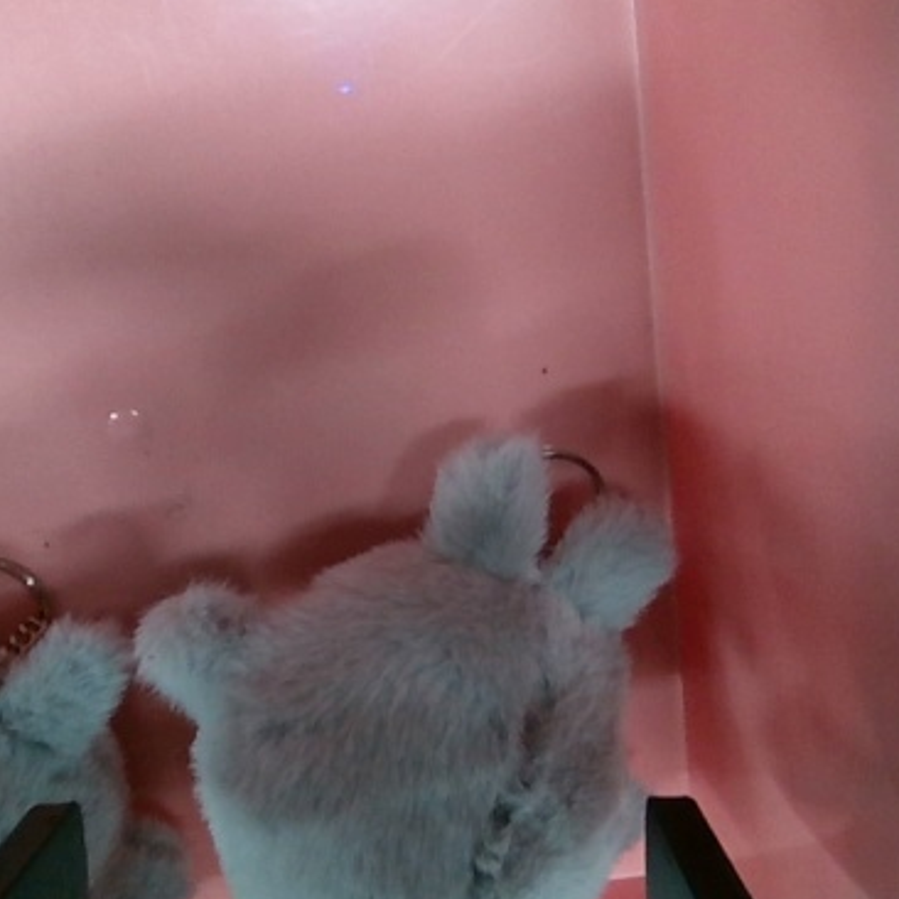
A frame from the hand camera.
To get the grey plush toy at (418, 797) to the rectangular pink plastic bin at (104, 227), which way does it have to go in the frame: down or up? Answer: up
Please indicate whether the rectangular pink plastic bin at (104, 227) is to the left or right of the robot's gripper in the image. Answer: left
Taking the grey plush toy at (418, 797) as reference, does the rectangular pink plastic bin at (104, 227) lie to the right or left of it in the picture? Answer: left
